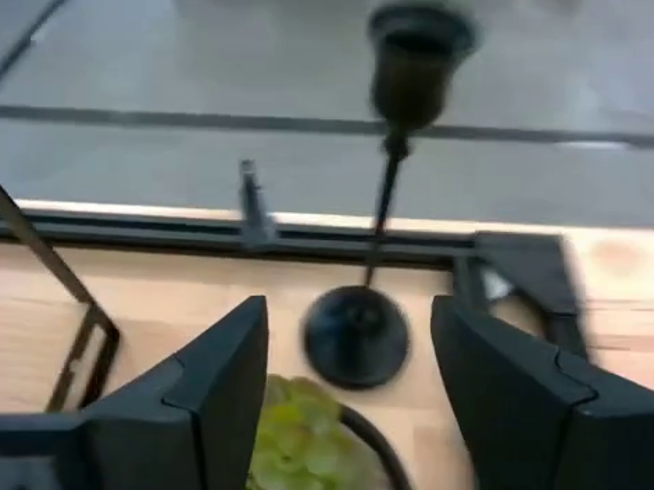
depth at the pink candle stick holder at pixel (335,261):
Not in view
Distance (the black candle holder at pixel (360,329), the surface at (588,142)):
172 cm
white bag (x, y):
No white bag in this image
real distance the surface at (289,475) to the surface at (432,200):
138 cm
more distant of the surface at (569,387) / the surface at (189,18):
The surface at (189,18)
